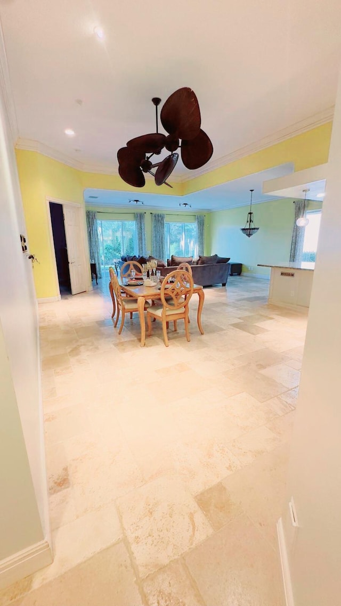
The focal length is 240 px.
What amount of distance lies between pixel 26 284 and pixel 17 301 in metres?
1.31

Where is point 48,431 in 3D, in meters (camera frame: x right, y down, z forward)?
(-0.88, 0.92, 1.69)

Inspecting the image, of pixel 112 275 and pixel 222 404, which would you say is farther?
pixel 112 275

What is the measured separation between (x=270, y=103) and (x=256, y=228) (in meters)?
4.04

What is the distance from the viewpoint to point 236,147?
187 inches

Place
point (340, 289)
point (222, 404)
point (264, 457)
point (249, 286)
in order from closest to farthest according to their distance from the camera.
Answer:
1. point (340, 289)
2. point (264, 457)
3. point (222, 404)
4. point (249, 286)

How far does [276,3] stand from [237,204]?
284 inches

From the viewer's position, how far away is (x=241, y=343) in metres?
3.11

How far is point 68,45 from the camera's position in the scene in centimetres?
225

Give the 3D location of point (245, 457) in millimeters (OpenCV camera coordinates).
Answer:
(465, 962, 1462)

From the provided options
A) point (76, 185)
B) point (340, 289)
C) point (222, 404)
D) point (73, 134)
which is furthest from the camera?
point (76, 185)

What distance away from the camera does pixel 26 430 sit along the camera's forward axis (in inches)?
39.2

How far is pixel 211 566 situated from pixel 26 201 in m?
5.64

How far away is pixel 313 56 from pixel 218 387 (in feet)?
11.5

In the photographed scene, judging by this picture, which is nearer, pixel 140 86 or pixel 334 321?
pixel 334 321

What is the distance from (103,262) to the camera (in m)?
9.58

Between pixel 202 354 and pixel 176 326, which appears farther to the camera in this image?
pixel 176 326

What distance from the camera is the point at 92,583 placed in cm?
92

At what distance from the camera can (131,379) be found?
2.31 meters

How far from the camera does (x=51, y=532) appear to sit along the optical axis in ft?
3.59

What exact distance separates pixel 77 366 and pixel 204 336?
1701 mm

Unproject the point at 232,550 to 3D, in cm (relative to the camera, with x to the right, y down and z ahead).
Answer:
(26, 107, 101)

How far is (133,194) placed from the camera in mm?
6793
